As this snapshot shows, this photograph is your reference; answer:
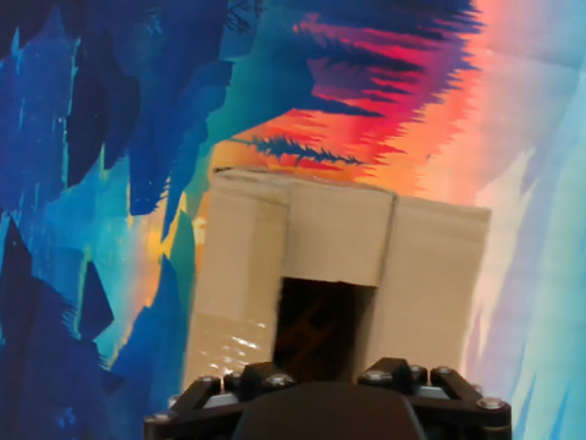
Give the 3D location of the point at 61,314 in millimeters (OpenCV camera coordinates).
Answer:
(-190, 78, 469)

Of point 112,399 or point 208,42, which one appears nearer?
point 208,42

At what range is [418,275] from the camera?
248 millimetres

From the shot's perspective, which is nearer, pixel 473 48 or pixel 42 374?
pixel 473 48

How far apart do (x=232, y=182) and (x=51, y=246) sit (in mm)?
270

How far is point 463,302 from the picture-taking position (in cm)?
24.8

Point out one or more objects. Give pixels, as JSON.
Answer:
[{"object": "box", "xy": [338, 264]}]

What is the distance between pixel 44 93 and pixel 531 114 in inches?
15.41

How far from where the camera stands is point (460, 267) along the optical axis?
0.810 ft

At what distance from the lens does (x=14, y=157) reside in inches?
17.90

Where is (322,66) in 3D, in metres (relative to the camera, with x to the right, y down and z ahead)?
(0.024, -0.123, 0.445)

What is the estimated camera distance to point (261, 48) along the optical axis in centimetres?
44.3

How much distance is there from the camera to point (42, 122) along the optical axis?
0.451 meters

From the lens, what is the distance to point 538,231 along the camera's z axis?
460mm

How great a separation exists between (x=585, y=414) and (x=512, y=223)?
189 mm

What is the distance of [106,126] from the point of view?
451mm

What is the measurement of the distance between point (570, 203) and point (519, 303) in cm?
9.6

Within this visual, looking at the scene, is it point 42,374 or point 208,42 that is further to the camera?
point 42,374
